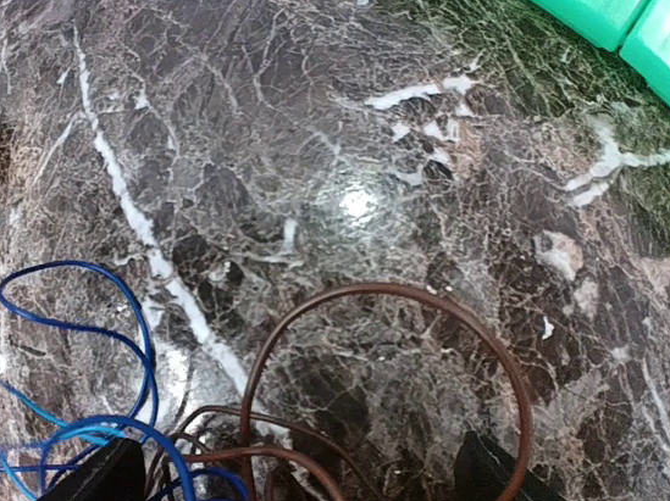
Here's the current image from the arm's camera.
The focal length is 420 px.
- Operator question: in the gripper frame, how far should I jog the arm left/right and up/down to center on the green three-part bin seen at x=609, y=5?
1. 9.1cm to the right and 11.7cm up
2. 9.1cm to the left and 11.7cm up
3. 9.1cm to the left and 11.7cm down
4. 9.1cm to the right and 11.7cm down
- 1
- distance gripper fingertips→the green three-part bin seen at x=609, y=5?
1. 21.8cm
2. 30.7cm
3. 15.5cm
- 3
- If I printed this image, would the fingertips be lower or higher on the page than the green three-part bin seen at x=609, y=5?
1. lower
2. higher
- 1
